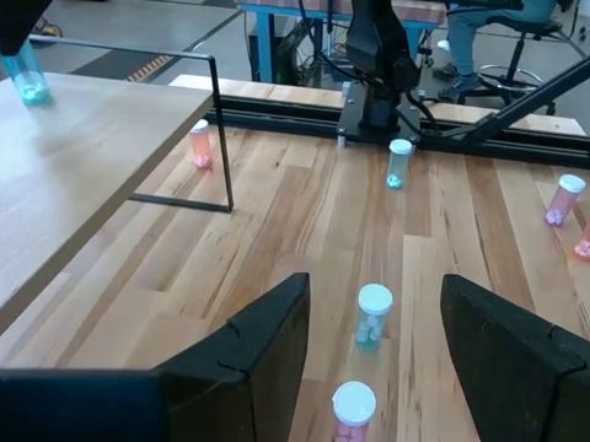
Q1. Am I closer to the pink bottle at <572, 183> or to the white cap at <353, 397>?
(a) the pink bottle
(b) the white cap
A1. b

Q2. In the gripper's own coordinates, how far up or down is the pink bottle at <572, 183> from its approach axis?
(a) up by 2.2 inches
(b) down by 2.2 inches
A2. b

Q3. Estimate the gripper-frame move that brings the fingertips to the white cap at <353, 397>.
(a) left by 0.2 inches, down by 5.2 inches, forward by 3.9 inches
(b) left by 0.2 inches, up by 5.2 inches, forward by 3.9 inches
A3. a

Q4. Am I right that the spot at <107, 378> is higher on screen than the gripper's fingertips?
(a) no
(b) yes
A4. a

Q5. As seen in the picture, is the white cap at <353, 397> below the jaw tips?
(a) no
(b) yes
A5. b

